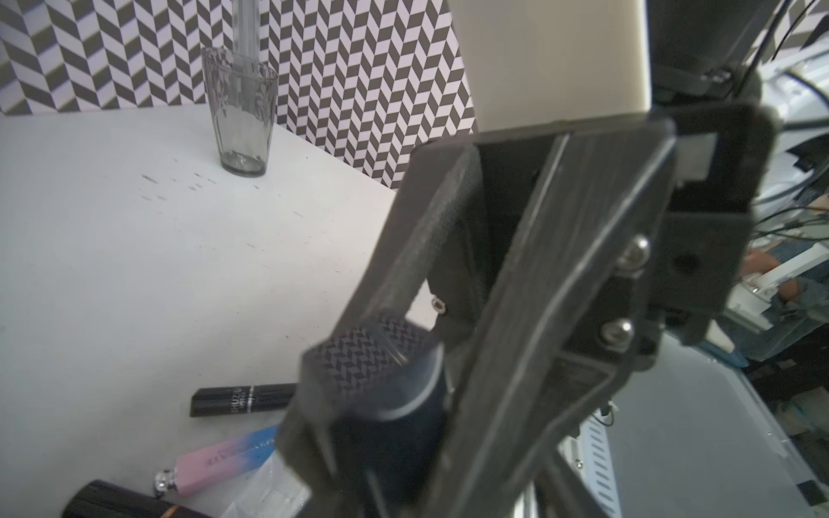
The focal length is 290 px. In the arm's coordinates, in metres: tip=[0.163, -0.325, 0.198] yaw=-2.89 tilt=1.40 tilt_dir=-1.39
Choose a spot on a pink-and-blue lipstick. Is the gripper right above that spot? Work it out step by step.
Pink-and-blue lipstick: pixel (219, 457)
Spot straight below the gripper: (441, 442)
Error right in the image ≈ -0.103 m
Error up in the image ≈ 0.047 m (measured in the arm's xy plane; from this camera angle, the point appears below the landing spot)
Image right, in the arm's axes = (cos(yaw), sin(yaw)) = (cos(-2.89), sin(-2.89)) = (-0.969, -0.249)
Image up, in the arm's axes = (-sin(yaw), cos(yaw)) = (0.249, -0.969)
Move = error right × image right + error up × image up = -0.103 × (-0.969, -0.249) + 0.047 × (0.249, -0.969) = (0.112, -0.020) m
Goal = tip + move = (0.163, -0.325) + (0.112, -0.020) = (0.275, -0.345) m
Distance to move = √(0.112² + (-0.020)²) = 0.114 m
Lined up (within 0.02 m)? 0.114 ≥ 0.02, so no
